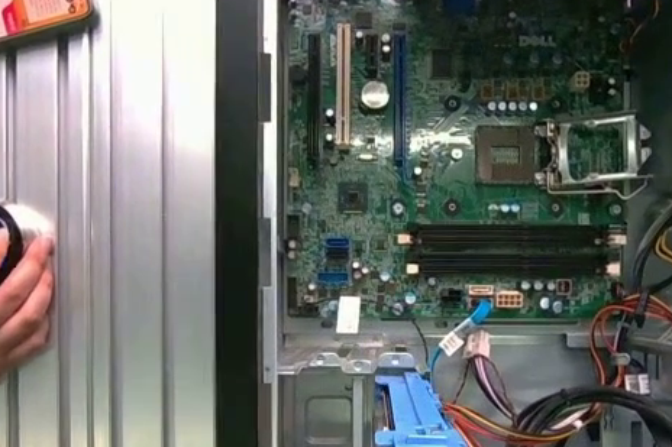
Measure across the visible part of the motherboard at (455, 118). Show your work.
Real size ≈ 22.6 cm
Edges: (453, 317), (457, 8)
Apparent size = sqrt((457 - 453)^2 + (317 - 8)^2) = 309 px
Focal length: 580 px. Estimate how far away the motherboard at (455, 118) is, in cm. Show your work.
Depth = focal length * real size / apparent size = 580 * 22.6 / 309 = 42.4 cm
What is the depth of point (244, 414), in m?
0.259
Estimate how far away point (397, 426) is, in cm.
16.4
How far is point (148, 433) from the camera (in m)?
0.433
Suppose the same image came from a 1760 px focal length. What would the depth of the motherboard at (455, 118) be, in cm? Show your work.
Depth = focal length * real size / apparent size = 1760 * 22.6 / 309 = 128.7 cm
